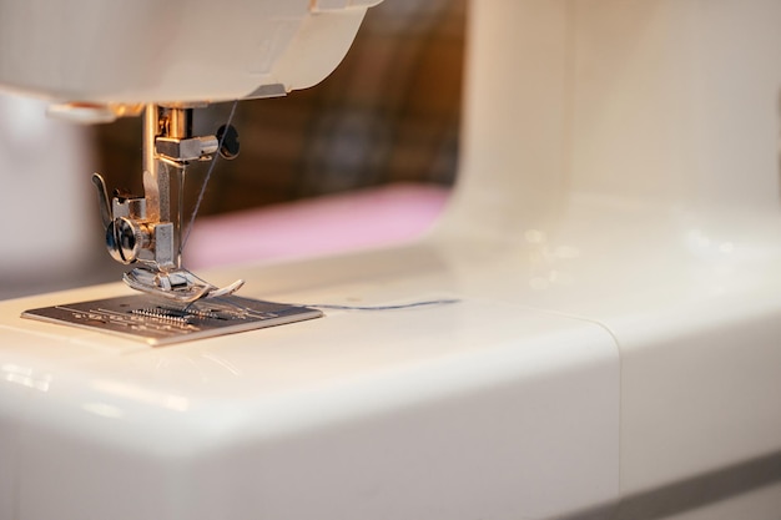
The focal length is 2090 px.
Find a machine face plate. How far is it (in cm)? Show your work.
Location: (171, 317)
Opposite edges: (24, 317), (321, 314)
Span in pixels = sqrt((321 - 24)^2 + (317 - 314)^2) = 297 px
True span: about 8.3 cm
Depth = focal length * true span / span in pixels = 2090 * 8.3 / 297 = 58.4 cm
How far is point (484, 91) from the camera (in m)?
0.759
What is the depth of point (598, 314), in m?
0.603
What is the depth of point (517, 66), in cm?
74.4
